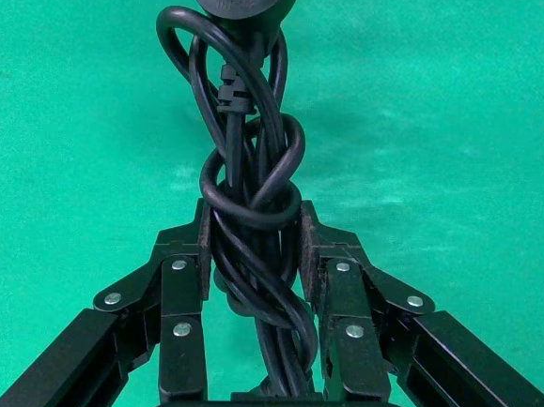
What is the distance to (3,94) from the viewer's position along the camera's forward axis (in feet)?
0.709

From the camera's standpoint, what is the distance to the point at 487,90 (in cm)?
21.4

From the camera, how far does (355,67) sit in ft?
0.696

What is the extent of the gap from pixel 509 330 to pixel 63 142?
27.2 centimetres

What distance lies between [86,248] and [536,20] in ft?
0.859

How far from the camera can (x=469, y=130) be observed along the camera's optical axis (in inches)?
8.58

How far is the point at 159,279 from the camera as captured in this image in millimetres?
120

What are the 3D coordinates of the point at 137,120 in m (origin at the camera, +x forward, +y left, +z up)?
(0.218, 0.074, 0.046)

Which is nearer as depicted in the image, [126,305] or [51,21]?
[126,305]

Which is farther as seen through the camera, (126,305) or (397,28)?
(397,28)

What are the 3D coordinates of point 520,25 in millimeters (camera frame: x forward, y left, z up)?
(208, -118, 85)

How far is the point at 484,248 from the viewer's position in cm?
22.9

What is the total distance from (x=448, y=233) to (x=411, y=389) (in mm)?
132

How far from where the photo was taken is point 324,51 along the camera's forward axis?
211 mm

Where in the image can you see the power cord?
(245, 149)

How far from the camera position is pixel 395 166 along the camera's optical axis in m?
0.221

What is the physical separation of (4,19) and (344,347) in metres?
0.239
